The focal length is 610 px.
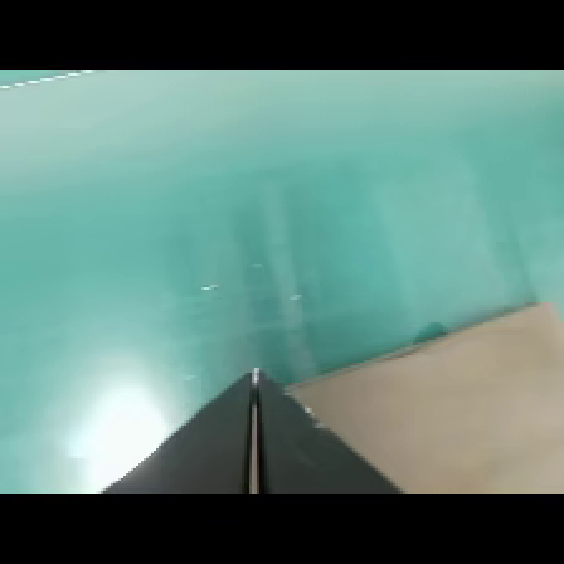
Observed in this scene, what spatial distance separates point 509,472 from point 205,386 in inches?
9.90

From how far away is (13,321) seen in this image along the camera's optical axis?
0.503 metres

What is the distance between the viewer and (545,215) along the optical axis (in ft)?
1.805

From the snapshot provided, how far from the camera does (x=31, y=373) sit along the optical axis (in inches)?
19.41

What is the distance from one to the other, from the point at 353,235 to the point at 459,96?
17.8 cm

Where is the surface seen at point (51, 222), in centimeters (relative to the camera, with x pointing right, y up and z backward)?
(-18.5, 6.0, -52.8)

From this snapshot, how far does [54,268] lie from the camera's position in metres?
0.517

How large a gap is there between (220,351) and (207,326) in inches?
0.95

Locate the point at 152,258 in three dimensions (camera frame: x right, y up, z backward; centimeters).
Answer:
(-9.6, 2.9, -52.5)

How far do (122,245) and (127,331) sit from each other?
7.6 centimetres

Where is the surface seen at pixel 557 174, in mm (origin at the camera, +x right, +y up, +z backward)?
(274, 109, -562)

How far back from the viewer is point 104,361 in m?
0.499

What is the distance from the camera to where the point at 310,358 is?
50.8cm

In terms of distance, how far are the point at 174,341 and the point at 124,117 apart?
21.6 cm

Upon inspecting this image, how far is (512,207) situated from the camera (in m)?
0.551

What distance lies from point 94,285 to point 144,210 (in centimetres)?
8.0

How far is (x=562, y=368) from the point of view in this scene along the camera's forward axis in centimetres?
50.3

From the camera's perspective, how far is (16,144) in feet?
1.789
